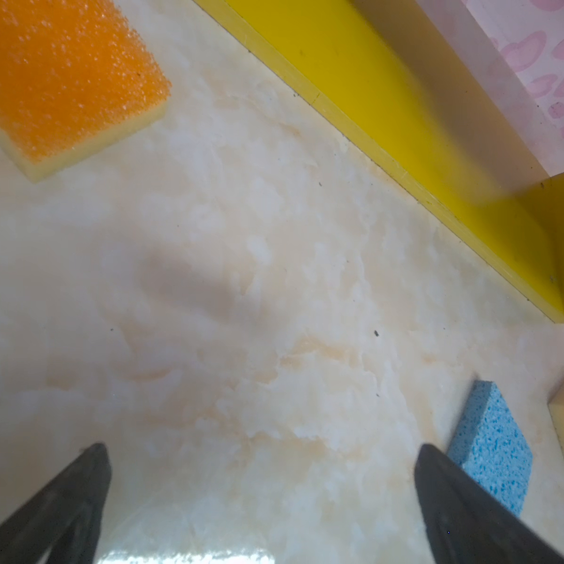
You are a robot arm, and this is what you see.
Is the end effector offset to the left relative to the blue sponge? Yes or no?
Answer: Yes.
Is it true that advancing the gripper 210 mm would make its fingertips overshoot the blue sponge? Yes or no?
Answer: Yes.
